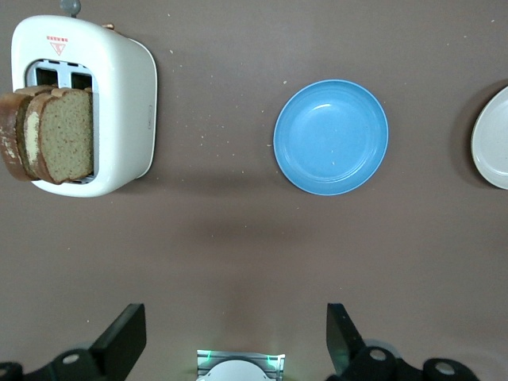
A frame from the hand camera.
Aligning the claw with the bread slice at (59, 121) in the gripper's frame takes 21.2 cm left and 12.8 cm up.
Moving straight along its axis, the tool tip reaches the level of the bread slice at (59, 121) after 19.0 cm.
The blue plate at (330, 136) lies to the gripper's right.
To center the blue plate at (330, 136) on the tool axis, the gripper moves 14.1 cm right and 13.0 cm up.
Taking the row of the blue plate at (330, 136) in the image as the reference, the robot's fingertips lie below it.
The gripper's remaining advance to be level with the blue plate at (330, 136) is 39.6 cm.
